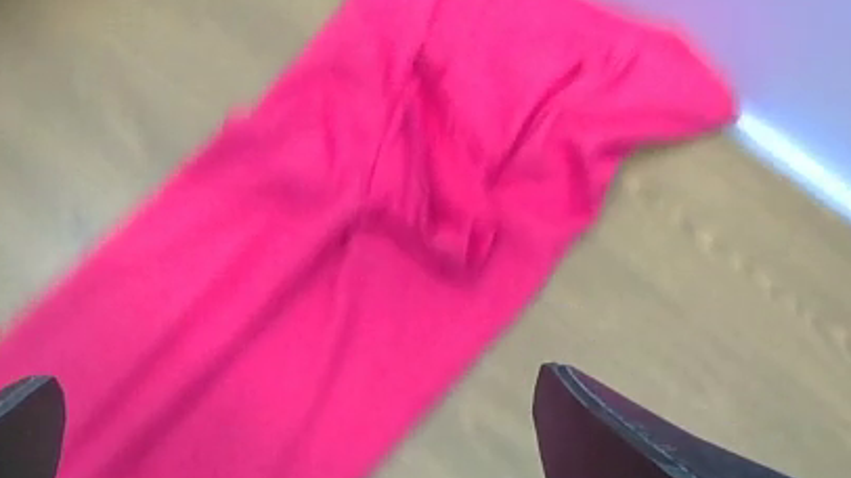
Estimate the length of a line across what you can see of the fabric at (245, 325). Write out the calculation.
Actual size ≈ 19.6 cm
Opposite edges: (134, 217), (380, 457)
Apparent size = √((380 - 134)² + (457 - 217)²) = 344 px
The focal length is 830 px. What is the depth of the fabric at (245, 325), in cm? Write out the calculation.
Distance = focal length · actual size / apparent size = 830 · 19.6 / 344 = 47.3 cm
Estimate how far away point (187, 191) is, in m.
0.486
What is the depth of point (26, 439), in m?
0.132
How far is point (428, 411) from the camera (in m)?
0.440
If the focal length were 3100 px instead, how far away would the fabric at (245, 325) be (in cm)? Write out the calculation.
Distance = focal length · actual size / apparent size = 3100 · 19.6 / 344 = 176.6 cm
